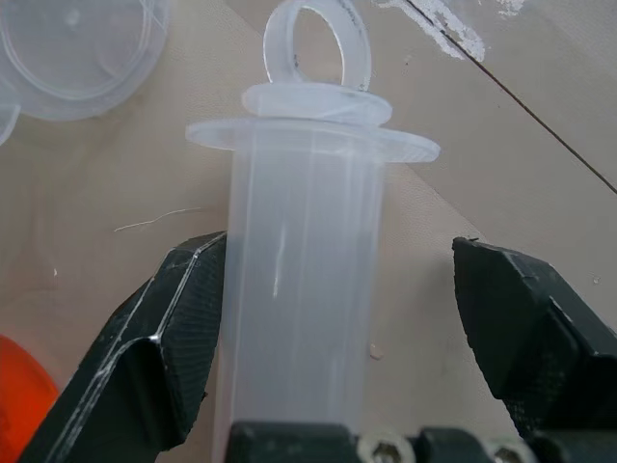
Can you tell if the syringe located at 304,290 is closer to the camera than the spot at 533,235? yes
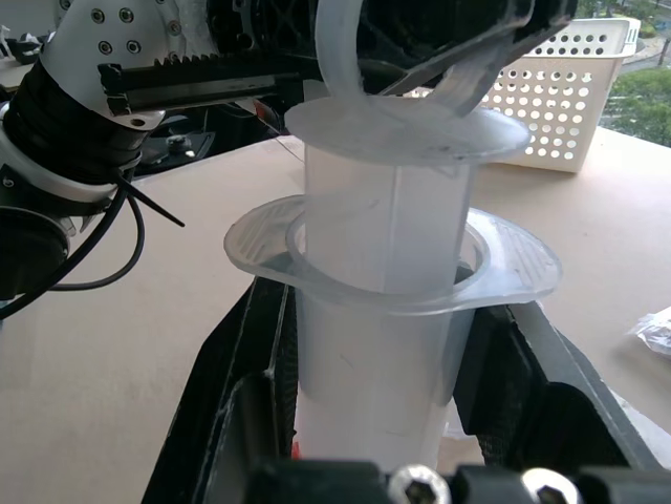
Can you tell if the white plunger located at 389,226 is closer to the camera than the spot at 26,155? yes
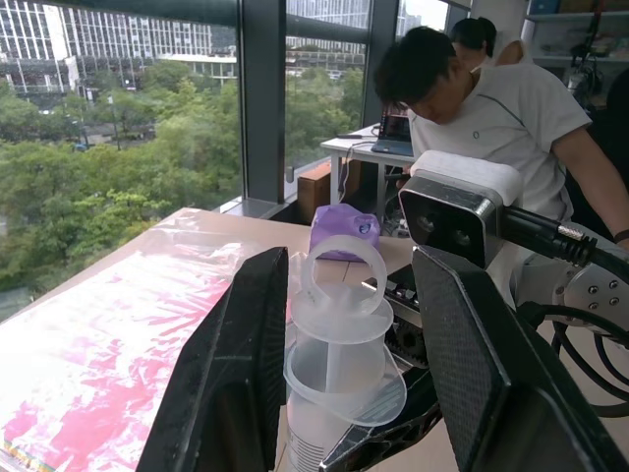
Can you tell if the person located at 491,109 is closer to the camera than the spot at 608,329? no
